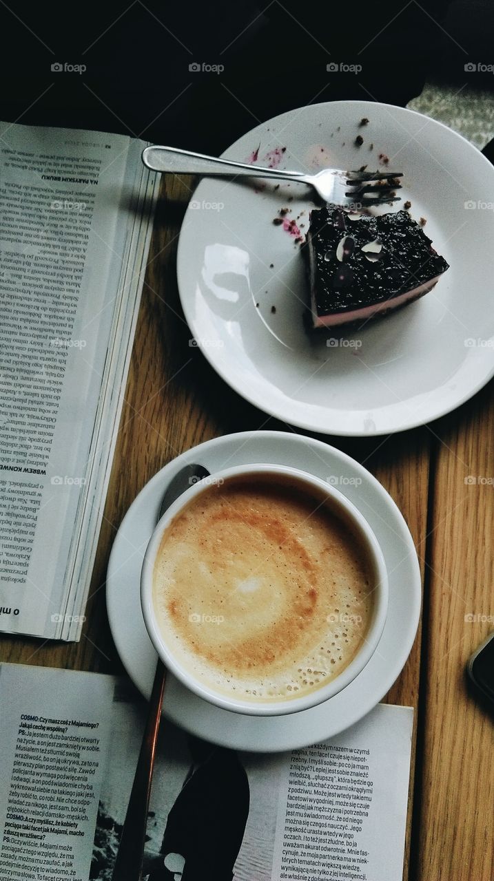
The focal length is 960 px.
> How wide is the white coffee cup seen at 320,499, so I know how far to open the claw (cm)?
~11.4 centimetres
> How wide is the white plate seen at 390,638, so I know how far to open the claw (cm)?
~15.6 centimetres
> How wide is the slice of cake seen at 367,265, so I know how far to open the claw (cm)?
~7.1 centimetres
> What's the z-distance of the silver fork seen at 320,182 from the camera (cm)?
~52.0 centimetres
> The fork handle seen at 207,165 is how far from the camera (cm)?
~51.2 centimetres
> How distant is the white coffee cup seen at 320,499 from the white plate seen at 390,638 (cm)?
~8.2 centimetres
